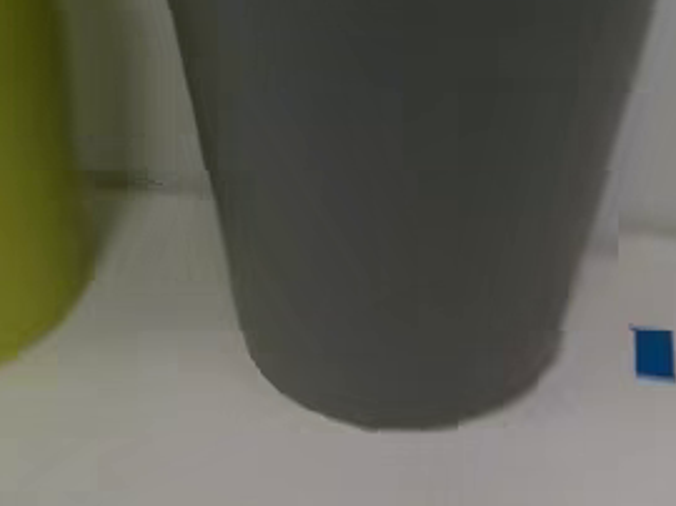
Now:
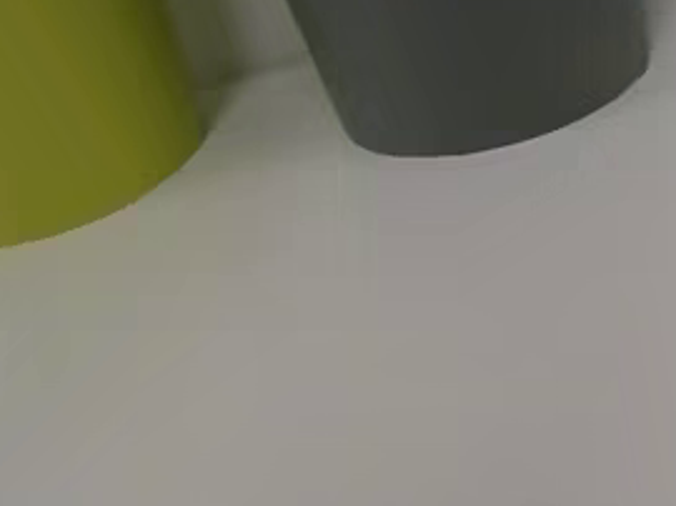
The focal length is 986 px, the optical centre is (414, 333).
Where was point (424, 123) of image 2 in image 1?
[336, 391]
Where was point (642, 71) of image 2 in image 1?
[551, 363]
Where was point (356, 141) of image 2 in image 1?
[260, 369]
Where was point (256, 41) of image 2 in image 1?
[156, 155]
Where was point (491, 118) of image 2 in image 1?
[404, 404]
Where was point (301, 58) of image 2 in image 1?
[201, 184]
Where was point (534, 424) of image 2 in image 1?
out of view
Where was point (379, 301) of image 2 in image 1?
out of view
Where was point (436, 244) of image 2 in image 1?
out of view
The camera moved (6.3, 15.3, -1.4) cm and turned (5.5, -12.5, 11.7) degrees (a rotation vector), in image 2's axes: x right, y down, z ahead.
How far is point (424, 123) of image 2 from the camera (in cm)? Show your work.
Same point in image 1: (336, 391)
Lens distortion: small
With the camera's turn undone = (336, 391) rotated by (-5.5, 12.5, -11.7) degrees = (575, 480)
Parallax in y = 480 − 123 = 357 px
Pixels from centre = 480 − 333 = 147 px
Depth = (focal length × move down − pixels from centre × move ahead) / parallax = (986 × 15.3 − 147 × (-1.4)) / 357 = (15085.8 − (-205.8)) / 357 = 15291.6 / 357 = 42.8 cm
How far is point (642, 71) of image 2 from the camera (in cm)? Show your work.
Same point in image 1: (551, 363)
Lens distortion: small
With the camera's turn undone = (551, 363) rotated by (-5.5, 12.5, -11.7) degrees = (795, 409)
Parallax in y = 409 − 71 = 338 px
Pixels from centre = 409 − 333 = 76 px
Depth = (focal length × move down − pixels from centre × move ahead) / parallax = (986 × 15.3 − 76 × (-1.4)) / 338 = (15085.8 − (-106.4)) / 338 = 15192.2 / 338 = 44.9 cm
